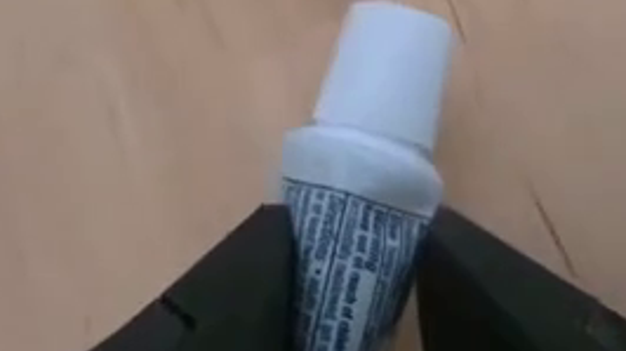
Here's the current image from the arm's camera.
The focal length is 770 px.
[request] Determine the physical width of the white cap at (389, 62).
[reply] About 1.6 centimeters.
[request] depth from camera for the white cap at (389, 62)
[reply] About 10.2 centimeters.
